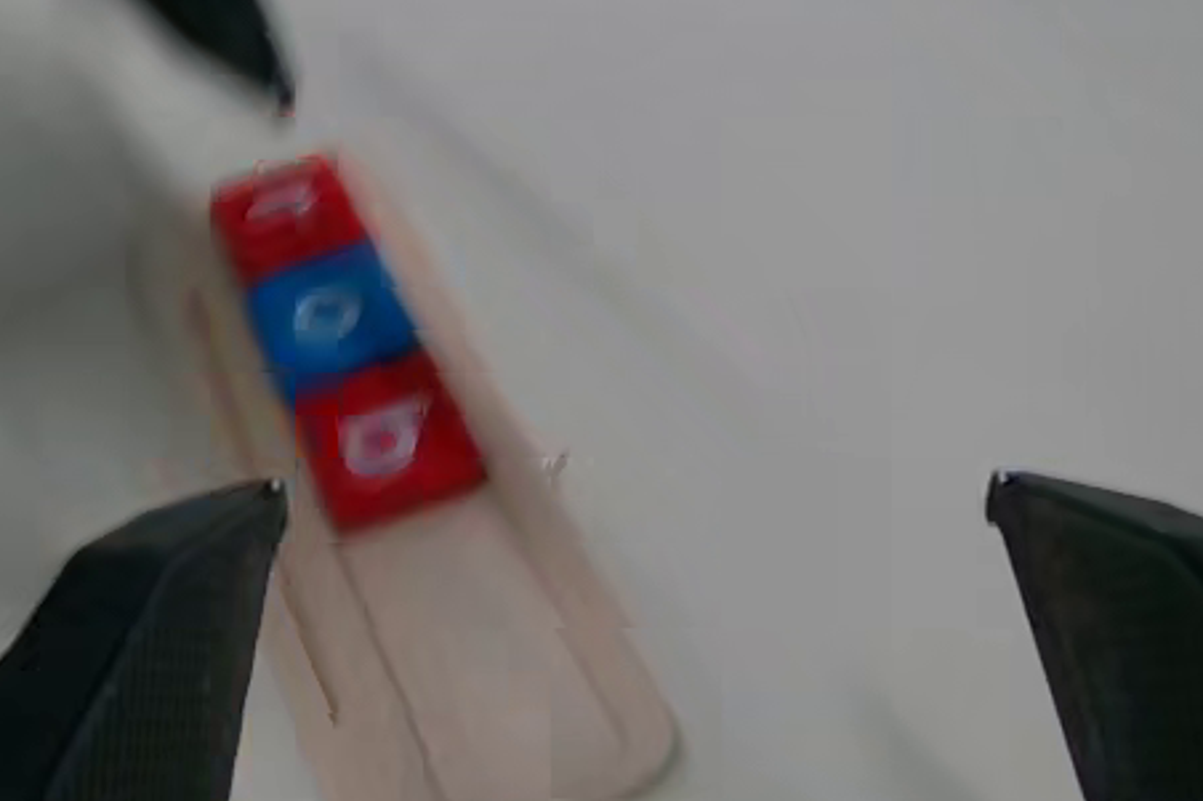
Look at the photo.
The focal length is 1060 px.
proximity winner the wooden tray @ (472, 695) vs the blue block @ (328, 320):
The wooden tray
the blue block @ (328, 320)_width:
3.1 cm
